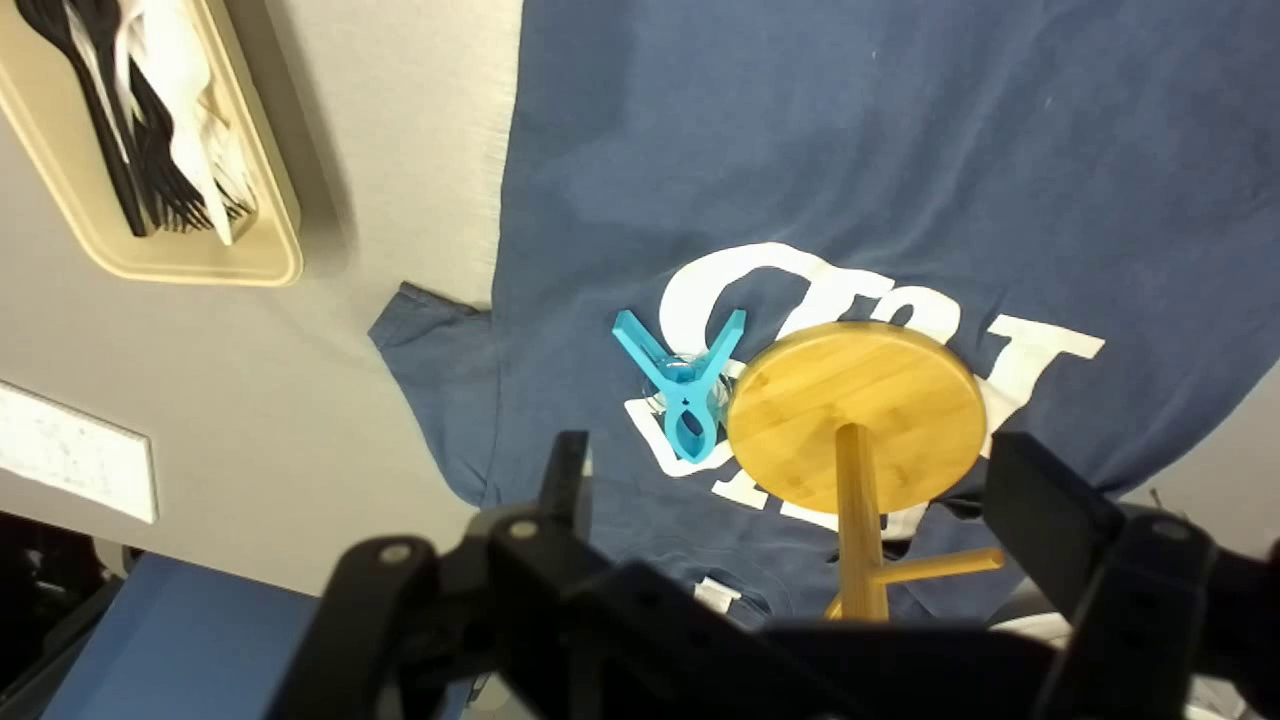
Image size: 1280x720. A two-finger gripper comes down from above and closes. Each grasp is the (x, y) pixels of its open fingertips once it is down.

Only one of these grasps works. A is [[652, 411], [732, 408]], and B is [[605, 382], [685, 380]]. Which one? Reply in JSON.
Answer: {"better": "A", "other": "finger_hits_object"}

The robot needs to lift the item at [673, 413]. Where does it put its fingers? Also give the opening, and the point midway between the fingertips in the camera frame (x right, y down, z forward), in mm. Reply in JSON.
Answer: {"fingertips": [[648, 388], [730, 388]], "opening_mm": 56, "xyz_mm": [30, 18, 489]}

